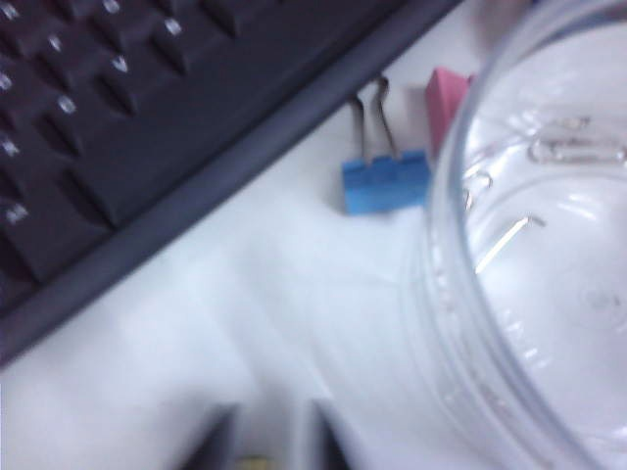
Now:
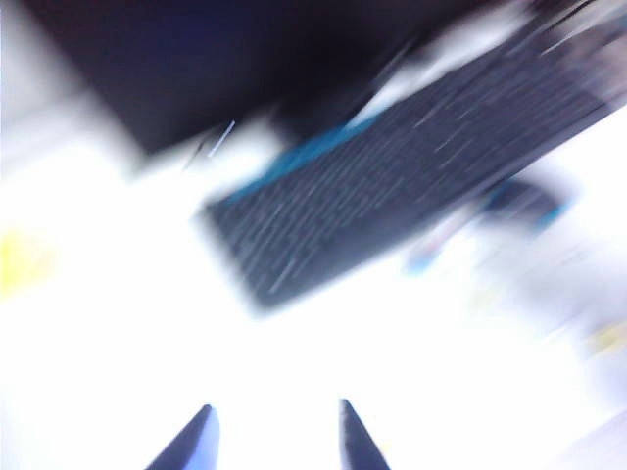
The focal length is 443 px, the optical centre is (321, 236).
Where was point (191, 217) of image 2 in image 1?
out of view
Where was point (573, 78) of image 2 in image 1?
out of view
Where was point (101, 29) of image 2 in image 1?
out of view
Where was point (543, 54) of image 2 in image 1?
out of view
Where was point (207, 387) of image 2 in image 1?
out of view
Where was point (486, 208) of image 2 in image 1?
out of view
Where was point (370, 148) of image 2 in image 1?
out of view
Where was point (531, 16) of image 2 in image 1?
out of view
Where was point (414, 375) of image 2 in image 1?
out of view
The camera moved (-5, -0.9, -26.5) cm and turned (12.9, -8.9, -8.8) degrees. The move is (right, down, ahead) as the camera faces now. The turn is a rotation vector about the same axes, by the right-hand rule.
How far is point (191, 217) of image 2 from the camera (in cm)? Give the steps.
Match in image 1: out of view, so can't triangulate
Depth ≈ 47.7 cm
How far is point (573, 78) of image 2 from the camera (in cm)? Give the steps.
Match in image 1: out of view, so can't triangulate
Depth ≈ 45.8 cm
